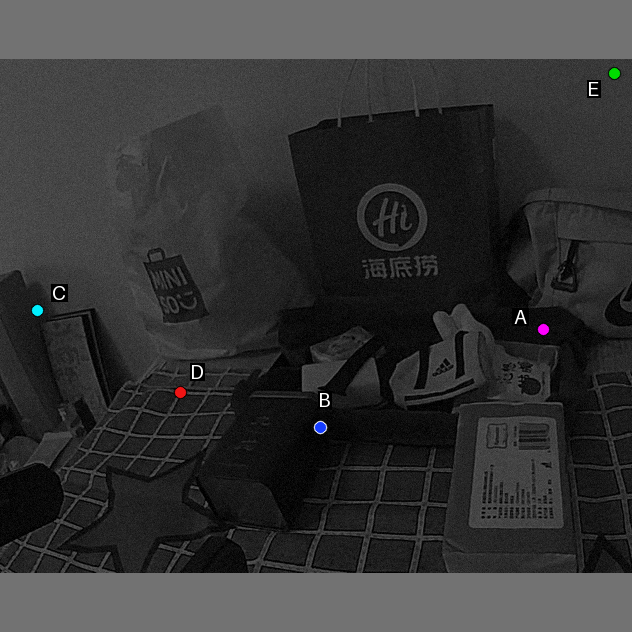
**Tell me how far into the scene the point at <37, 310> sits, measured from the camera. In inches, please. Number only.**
41.5

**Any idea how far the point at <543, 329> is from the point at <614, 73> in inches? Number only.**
14.1

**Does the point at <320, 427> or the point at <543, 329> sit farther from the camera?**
point at <543, 329>

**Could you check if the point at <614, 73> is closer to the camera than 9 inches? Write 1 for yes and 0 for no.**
0

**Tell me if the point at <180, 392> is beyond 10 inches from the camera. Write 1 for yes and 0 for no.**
1

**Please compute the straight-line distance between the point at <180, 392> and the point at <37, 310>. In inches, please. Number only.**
23.7

